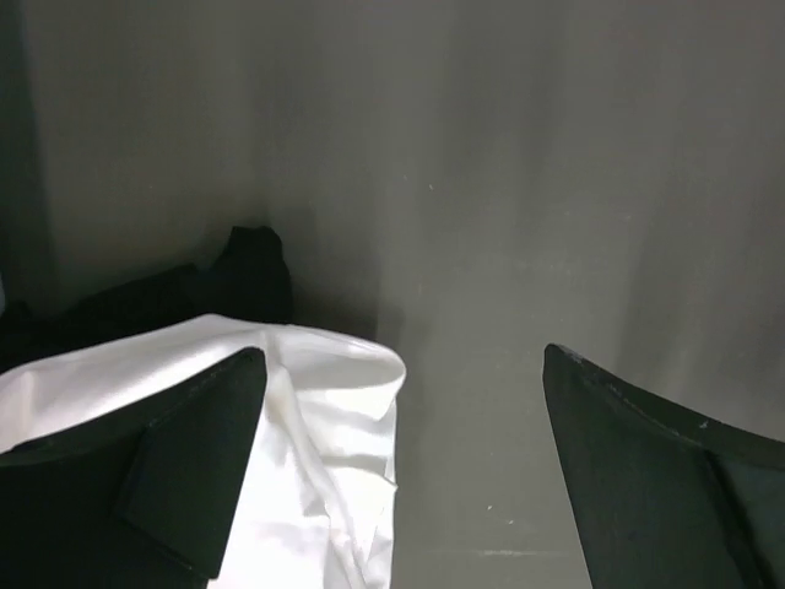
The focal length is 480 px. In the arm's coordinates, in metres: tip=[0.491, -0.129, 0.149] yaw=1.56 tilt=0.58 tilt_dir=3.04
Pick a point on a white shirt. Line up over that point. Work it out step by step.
White shirt: pixel (321, 448)
Where the gripper would land: (392, 264)
Gap right in the image ≈ -0.037 m
Gap up in the image ≈ -0.079 m
Image right, in the arm's axes = (cos(yaw), sin(yaw)) = (cos(1.56), sin(1.56)) = (0.011, 1.000)
Image up, in the arm's axes = (-sin(yaw), cos(yaw)) = (-1.000, 0.011)
Move = gap right × image right + gap up × image up = -0.037 × (0.011, 1.000) + (-0.079) × (-1.000, 0.011) = (0.079, -0.038) m
New position = tip + move = (0.491, -0.129) + (0.079, -0.038) = (0.570, -0.167) m
Distance to move = √(0.079² + (-0.038)²) = 0.088 m
Lined up already (within 0.02 m)? 0.088 ≥ 0.02, so no
